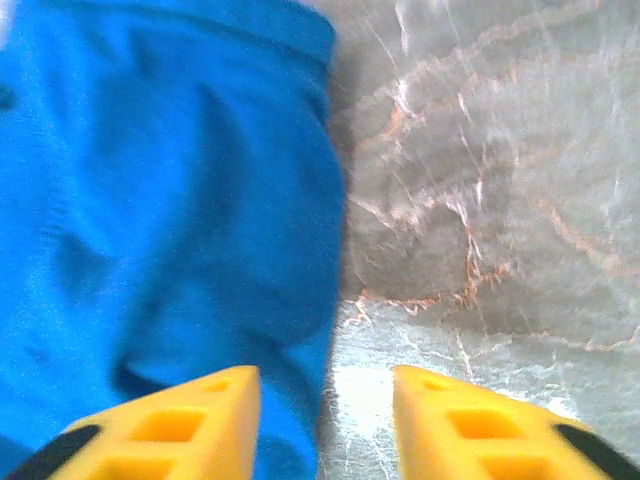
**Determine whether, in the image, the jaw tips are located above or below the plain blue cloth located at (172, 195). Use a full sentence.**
In the image, the jaw tips are below the plain blue cloth located at (172, 195).

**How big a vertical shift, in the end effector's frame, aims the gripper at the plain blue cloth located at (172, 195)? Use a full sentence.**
In the gripper frame, the vertical correction needed to align with the plain blue cloth is 37 mm up.

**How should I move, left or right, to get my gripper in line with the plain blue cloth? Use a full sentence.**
The side of the gripper that the plain blue cloth is on is the left.

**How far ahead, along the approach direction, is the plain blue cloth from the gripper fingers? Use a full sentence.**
Ignoring sideways offset, the plain blue cloth is ahead of the fingertips along the tool axis by 30 mm.

